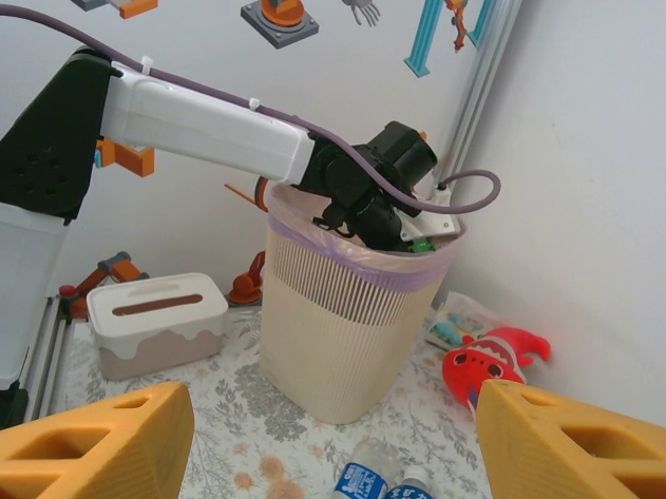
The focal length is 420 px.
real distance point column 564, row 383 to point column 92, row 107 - 30.9in
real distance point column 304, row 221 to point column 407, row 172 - 5.1in
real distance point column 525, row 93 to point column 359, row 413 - 26.0in
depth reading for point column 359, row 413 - 23.9in
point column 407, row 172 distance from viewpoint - 18.3in
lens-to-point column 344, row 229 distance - 19.1in
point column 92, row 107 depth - 11.9in
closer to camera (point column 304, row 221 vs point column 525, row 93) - Point column 304, row 221
